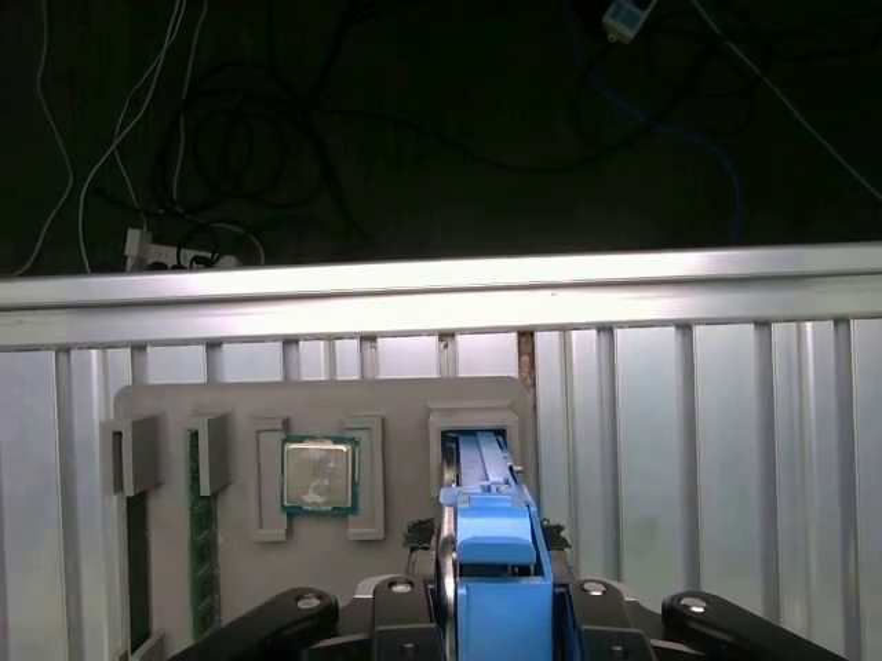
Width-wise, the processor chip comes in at 3.5 cm.
